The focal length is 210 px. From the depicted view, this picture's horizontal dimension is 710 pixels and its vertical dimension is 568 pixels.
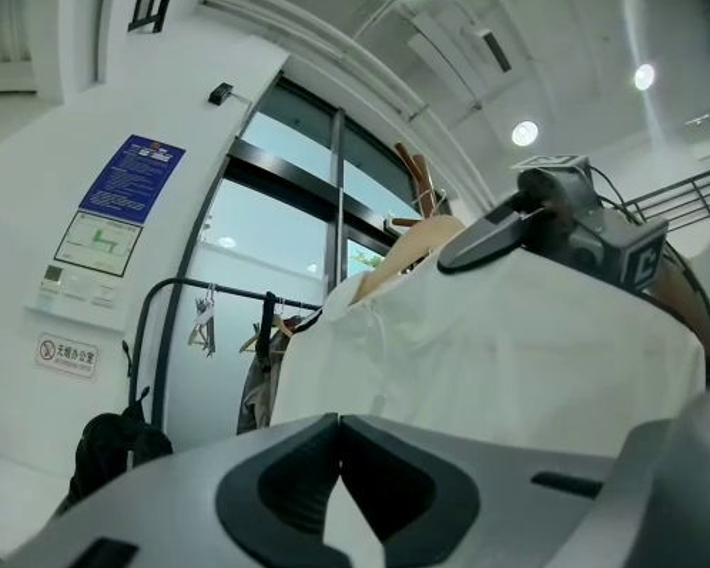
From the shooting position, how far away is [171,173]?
710mm

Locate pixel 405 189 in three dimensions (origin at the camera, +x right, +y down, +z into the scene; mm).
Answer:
(774, -1455, 3195)

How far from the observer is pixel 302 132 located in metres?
2.000

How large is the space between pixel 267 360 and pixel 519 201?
0.791 m

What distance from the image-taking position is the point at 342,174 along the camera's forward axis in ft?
6.547

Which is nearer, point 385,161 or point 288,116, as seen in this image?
point 288,116

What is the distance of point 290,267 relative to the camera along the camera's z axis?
1.398 m

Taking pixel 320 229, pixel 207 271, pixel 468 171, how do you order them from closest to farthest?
pixel 207 271
pixel 320 229
pixel 468 171

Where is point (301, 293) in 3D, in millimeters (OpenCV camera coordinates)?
(-349, 57, 1380)

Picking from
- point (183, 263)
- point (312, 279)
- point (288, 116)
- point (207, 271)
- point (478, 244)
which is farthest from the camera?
point (288, 116)

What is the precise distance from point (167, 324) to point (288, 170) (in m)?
1.313

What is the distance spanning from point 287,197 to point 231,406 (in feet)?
4.731

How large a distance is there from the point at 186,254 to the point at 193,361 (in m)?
0.524

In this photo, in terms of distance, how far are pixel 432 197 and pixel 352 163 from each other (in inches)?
90.05

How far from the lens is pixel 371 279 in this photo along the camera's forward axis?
10.92 inches

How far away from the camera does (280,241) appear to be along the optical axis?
1.416 m

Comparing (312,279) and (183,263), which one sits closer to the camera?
(183,263)

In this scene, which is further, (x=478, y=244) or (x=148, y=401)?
(x=148, y=401)

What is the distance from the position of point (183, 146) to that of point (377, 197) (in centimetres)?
193.8

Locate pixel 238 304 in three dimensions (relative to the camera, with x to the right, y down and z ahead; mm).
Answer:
(-621, 101, 1057)

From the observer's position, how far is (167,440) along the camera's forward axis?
377mm

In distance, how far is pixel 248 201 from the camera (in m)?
1.352

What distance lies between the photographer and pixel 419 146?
3.231 meters
